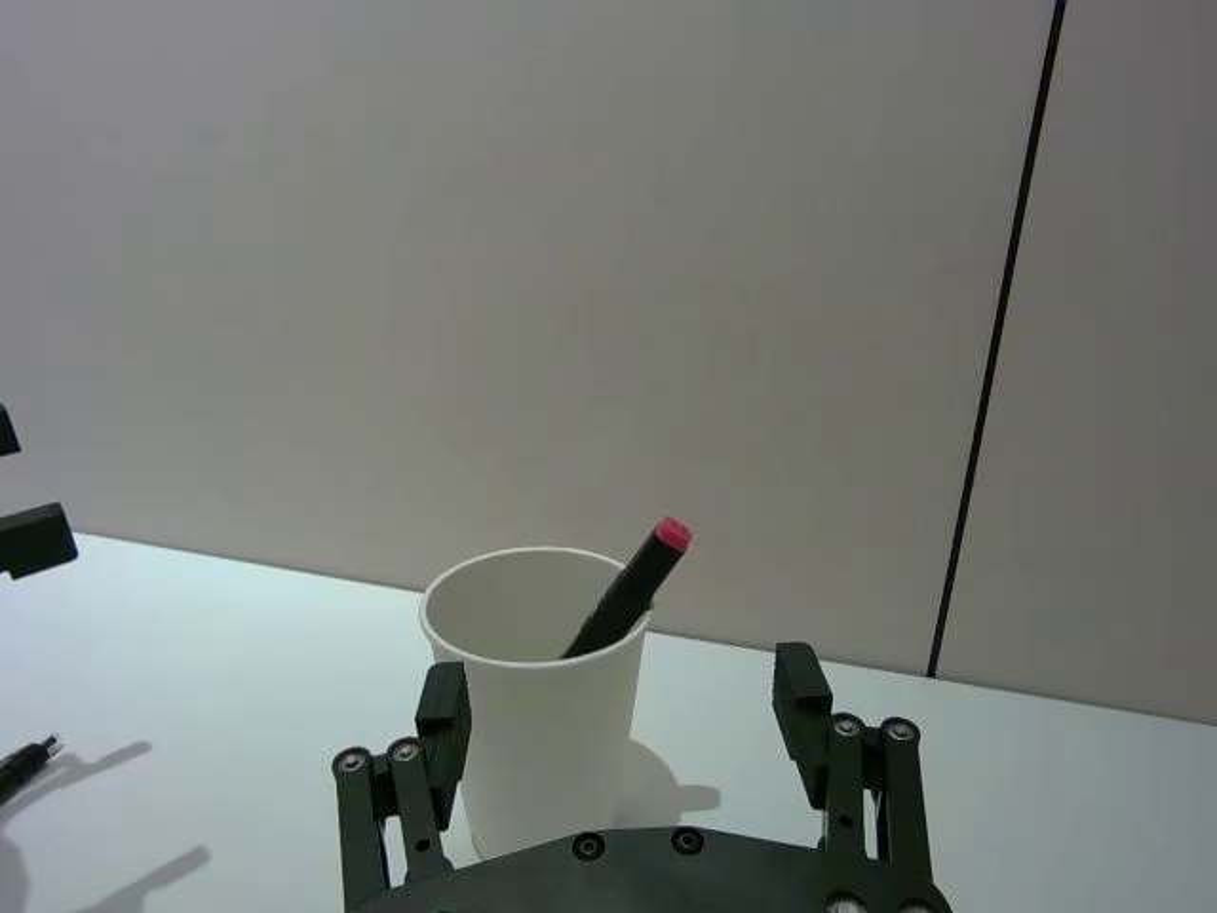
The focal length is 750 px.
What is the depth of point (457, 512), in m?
0.468
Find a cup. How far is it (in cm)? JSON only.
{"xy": [501, 613], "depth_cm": 31.4}
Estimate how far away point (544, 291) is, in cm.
39.9
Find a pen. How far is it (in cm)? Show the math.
Position in the image: (628, 598)
Opposite edges: (611, 582), (649, 608)
Apparent span = √((649 − 611)² + (608 − 582)²) = 46 px
Physical span ≈ 1.6 cm
Distance from the camera = focal length × physical span ÷ apparent span = 750 × 1.6 ÷ 46 = 26.1 cm
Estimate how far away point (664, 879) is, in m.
0.095
